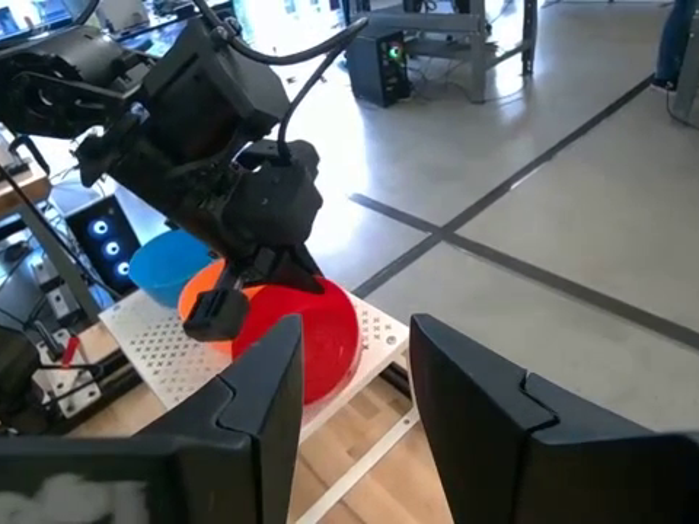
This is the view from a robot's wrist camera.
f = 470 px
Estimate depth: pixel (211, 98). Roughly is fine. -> 0.3 meters
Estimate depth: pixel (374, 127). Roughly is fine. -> 3.3 meters
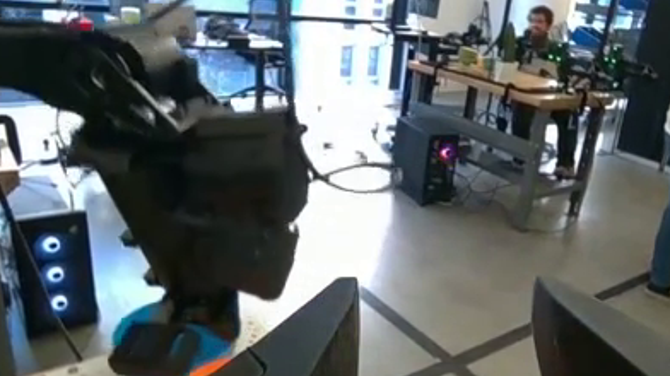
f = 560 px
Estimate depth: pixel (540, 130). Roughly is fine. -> 3.2 meters
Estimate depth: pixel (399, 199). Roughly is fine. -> 3.8 meters
